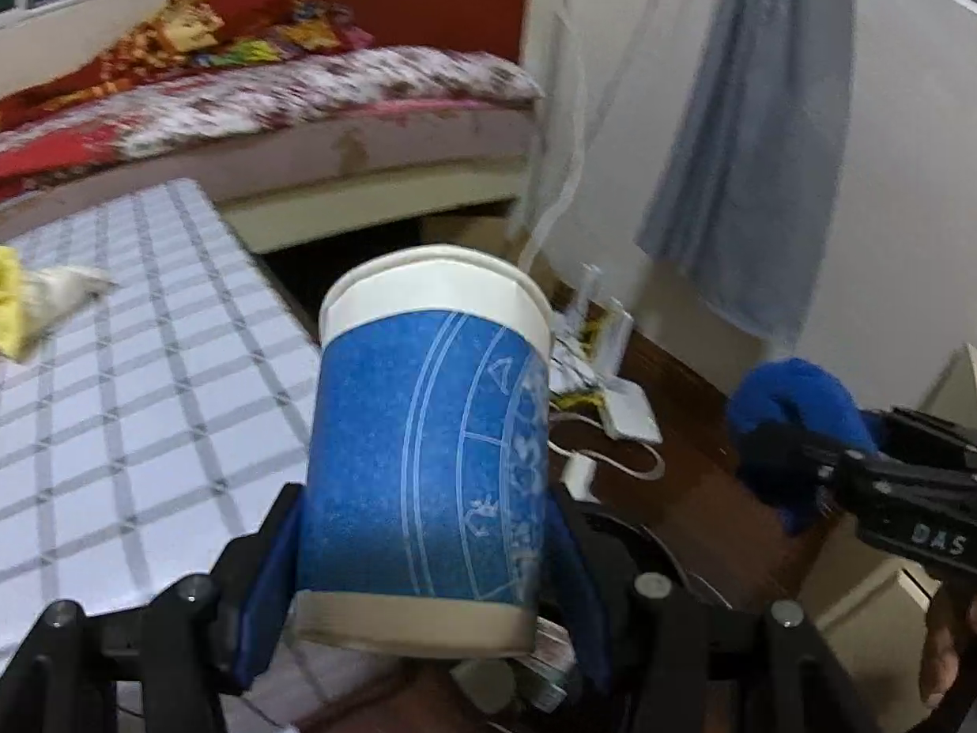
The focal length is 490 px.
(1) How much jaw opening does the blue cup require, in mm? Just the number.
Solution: 51
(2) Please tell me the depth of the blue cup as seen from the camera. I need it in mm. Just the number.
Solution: 87
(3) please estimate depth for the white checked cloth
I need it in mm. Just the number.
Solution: 196
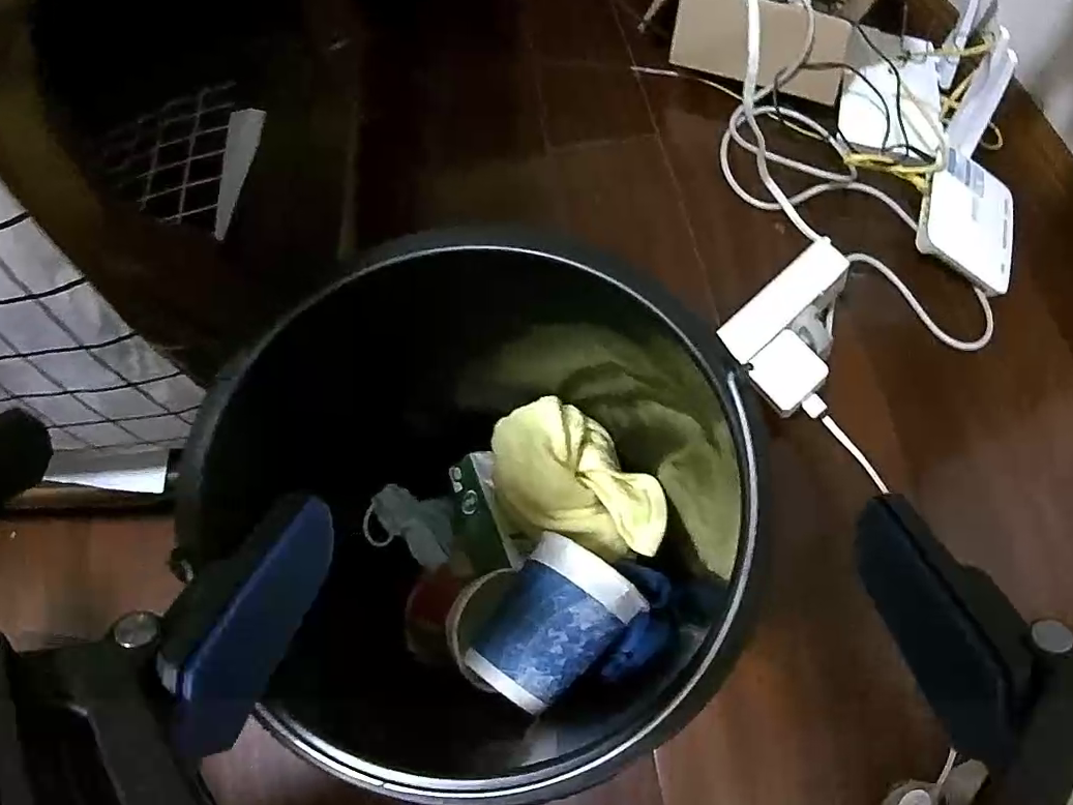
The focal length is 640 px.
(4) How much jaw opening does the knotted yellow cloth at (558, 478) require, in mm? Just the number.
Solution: 72
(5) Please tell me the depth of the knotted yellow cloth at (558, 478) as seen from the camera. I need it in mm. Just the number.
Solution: 358
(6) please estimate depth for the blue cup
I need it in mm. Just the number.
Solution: 288
